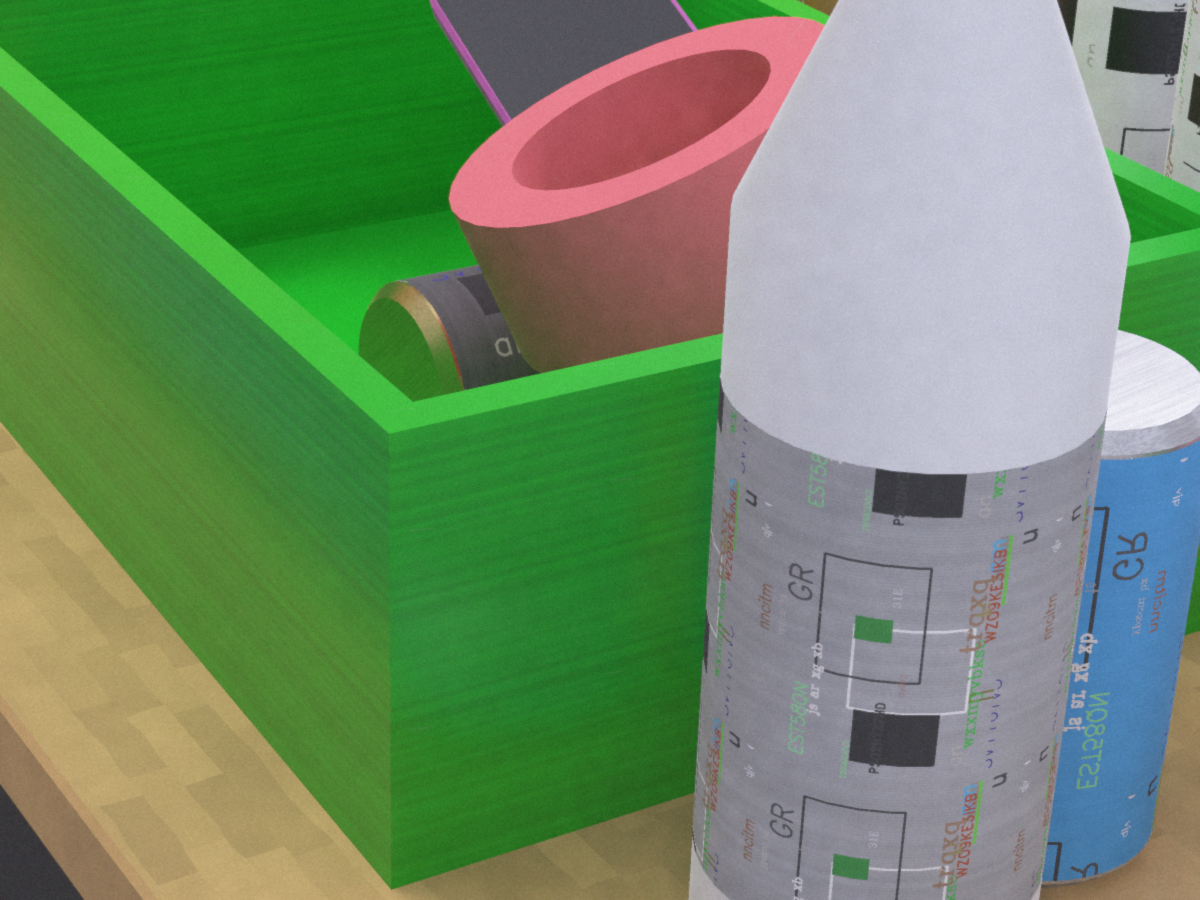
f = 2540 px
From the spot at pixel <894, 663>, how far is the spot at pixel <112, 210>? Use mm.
approx. 279 mm
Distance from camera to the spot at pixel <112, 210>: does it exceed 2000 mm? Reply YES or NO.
NO
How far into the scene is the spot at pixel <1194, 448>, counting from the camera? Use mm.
approx. 558 mm
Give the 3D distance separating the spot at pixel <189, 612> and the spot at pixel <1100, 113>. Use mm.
approx. 383 mm
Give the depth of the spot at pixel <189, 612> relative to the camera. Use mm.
approx. 683 mm
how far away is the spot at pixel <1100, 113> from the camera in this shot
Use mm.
approx. 883 mm
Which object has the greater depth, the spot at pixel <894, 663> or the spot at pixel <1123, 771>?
the spot at pixel <1123, 771>
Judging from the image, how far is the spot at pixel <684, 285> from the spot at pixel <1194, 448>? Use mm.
approx. 148 mm
